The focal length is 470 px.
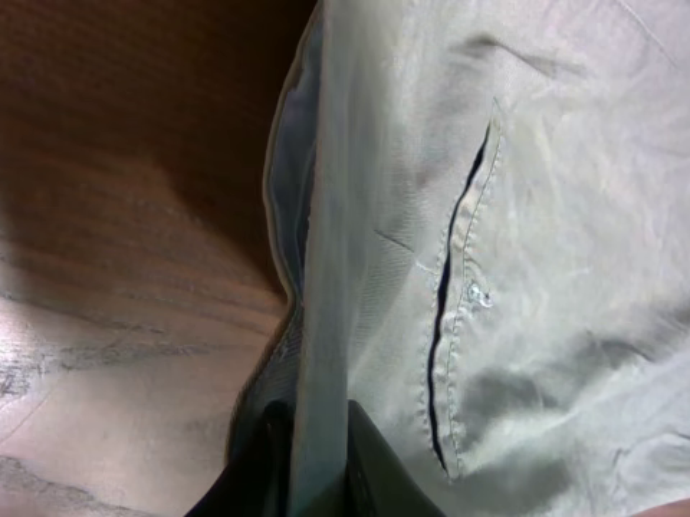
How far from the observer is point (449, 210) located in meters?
0.204

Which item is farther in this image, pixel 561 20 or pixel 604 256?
pixel 604 256

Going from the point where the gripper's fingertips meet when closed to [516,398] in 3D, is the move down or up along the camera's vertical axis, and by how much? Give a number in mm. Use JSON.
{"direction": "down", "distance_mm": 41}

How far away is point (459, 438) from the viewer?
237 mm

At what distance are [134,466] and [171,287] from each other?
0.214 feet

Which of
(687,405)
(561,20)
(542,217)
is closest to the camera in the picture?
(561,20)

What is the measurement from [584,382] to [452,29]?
0.705ft

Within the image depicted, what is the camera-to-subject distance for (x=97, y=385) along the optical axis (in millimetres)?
145

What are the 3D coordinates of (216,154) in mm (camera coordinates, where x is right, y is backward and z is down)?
(-42, -149, -34)

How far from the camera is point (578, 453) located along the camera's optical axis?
0.305m

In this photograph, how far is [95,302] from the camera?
0.139m

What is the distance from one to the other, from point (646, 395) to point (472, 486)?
158 millimetres

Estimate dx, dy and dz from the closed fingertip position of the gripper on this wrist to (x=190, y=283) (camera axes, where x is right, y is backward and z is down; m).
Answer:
(-0.045, -0.059, -0.025)

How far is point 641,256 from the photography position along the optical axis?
295 mm

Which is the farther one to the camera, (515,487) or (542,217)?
(515,487)

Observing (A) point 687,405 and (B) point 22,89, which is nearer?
(B) point 22,89

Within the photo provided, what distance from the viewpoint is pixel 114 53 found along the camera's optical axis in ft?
0.419

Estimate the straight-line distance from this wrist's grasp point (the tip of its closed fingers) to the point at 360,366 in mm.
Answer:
103

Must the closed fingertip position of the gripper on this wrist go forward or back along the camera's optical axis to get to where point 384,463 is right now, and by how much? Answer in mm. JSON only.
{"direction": "back", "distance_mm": 28}

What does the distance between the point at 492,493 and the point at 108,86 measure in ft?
0.892

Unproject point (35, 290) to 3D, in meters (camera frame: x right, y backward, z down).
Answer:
(-0.091, -0.130, 0.009)

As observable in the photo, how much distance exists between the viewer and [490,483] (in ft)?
0.864

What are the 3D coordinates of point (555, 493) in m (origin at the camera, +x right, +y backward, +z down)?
(0.131, -0.298, 0.147)

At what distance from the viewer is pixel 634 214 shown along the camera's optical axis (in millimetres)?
280

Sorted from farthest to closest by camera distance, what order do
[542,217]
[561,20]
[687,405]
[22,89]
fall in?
[687,405]
[542,217]
[561,20]
[22,89]

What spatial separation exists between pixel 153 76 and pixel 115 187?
0.035 metres

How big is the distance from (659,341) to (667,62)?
0.175 meters
